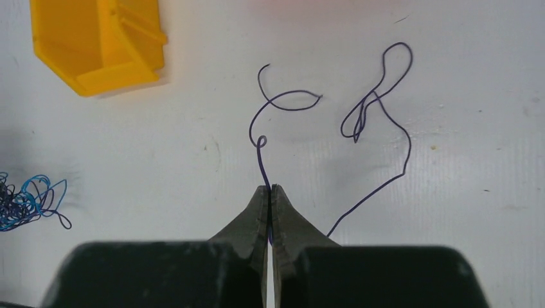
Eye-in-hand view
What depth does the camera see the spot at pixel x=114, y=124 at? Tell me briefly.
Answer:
The spot at pixel x=114, y=124 has a depth from the camera of 377 mm.
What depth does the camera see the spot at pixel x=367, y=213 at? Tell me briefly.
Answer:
The spot at pixel x=367, y=213 has a depth from the camera of 276 mm.
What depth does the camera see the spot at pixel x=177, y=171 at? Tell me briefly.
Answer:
The spot at pixel x=177, y=171 has a depth from the camera of 346 mm.
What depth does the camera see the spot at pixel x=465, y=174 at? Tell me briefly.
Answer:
The spot at pixel x=465, y=174 has a depth from the camera of 249 mm.
